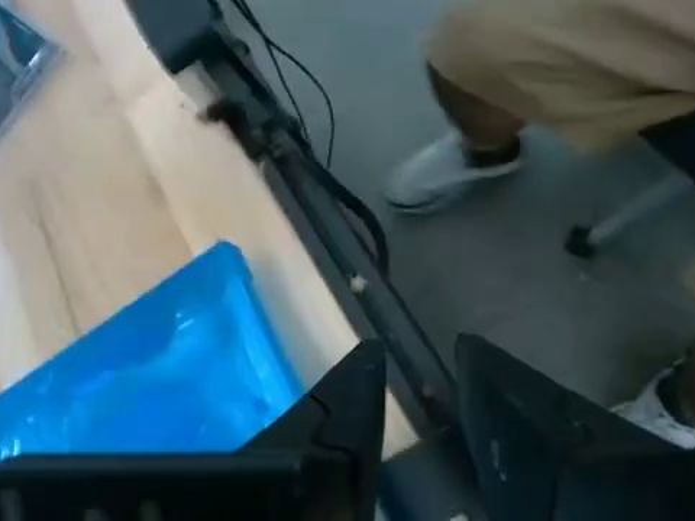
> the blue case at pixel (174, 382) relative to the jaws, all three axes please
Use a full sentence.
The TCP reaches the blue case at pixel (174, 382) after a tool-frame translation of 8.0 cm left, 4.0 cm down and 4.4 cm forward.
